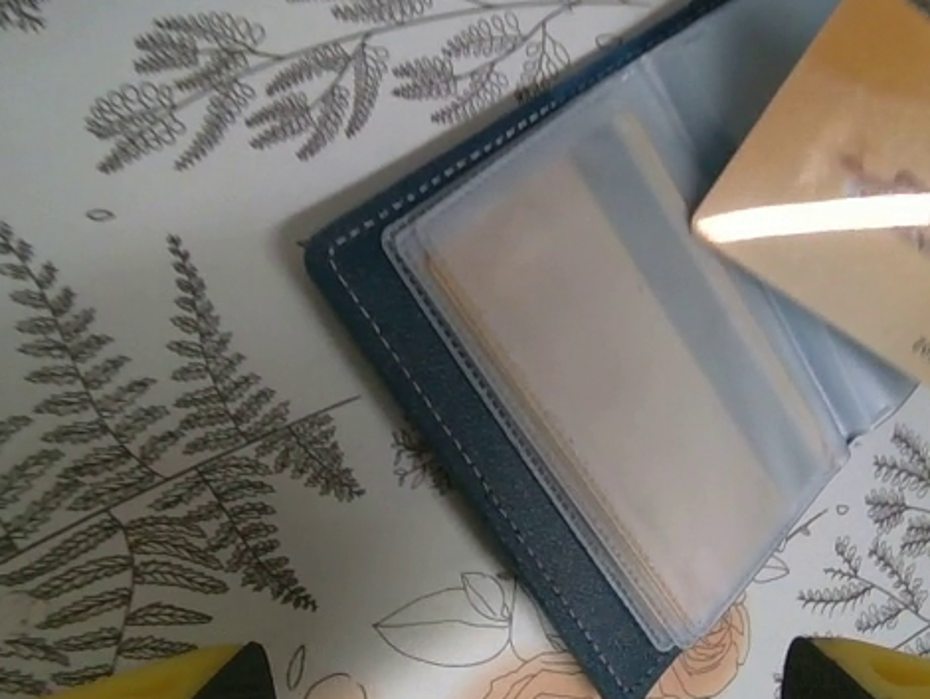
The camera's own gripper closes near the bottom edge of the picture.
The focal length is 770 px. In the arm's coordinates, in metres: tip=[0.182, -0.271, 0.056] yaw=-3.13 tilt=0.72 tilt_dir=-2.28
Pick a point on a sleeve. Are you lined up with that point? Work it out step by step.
Sleeve: at (626, 393)
Going straight down, the gripper lands at: (400, 611)
Offset right in the image ≈ 0.040 m
Offset up in the image ≈ 0.038 m
Image right, in the arm's axes = (cos(yaw), sin(yaw)) = (cos(-3.13), sin(-3.13)) = (-1.000, -0.012)
Image up, in the arm's axes = (-sin(yaw), cos(yaw)) = (0.012, -1.000)
Move = offset right × image right + offset up × image up = 0.040 × (-1.000, -0.012) + 0.038 × (0.012, -1.000) = (-0.040, -0.038) m
Target = tip + move = (0.182, -0.271) + (-0.040, -0.038) = (0.142, -0.309) m
Distance to move = √((-0.040)² + (-0.038)²) = 0.055 m
Lined up (within 0.02 m)? 0.055 ≥ 0.02, so no
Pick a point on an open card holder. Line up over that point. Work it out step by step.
Open card holder: at (507, 476)
Going straight down, the gripper lands at: (400, 611)
Offset right in the image ≈ 0.016 m
Offset up in the image ≈ 0.023 m
Image right, in the arm's axes = (cos(yaw), sin(yaw)) = (cos(-3.13), sin(-3.13)) = (-1.000, -0.012)
Image up, in the arm's axes = (-sin(yaw), cos(yaw)) = (0.012, -1.000)
Move = offset right × image right + offset up × image up = 0.016 × (-1.000, -0.012) + 0.023 × (0.012, -1.000) = (-0.016, -0.023) m
Target = tip + move = (0.182, -0.271) + (-0.016, -0.023) = (0.166, -0.294) m
Distance to move = √((-0.016)² + (-0.023)²) = 0.028 m
Lined up to begin with (within 0.02 m)? 0.028 ≥ 0.02, so no
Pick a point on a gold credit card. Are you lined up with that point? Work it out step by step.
Gold credit card: at (903, 254)
Going straight down, the gripper lands at: (400, 611)
Offset right in the image ≈ 0.095 m
Offset up in the image ≈ 0.064 m
Image right, in the arm's axes = (cos(yaw), sin(yaw)) = (cos(-3.13), sin(-3.13)) = (-1.000, -0.012)
Image up, in the arm's axes = (-sin(yaw), cos(yaw)) = (0.012, -1.000)
Move = offset right × image right + offset up × image up = 0.095 × (-1.000, -0.012) + 0.064 × (0.012, -1.000) = (-0.094, -0.065) m
Target = tip + move = (0.182, -0.271) + (-0.094, -0.065) = (0.088, -0.336) m
Distance to move = √((-0.094)² + (-0.065)²) = 0.114 m
Lined up (within 0.02 m)? 0.114 ≥ 0.02, so no
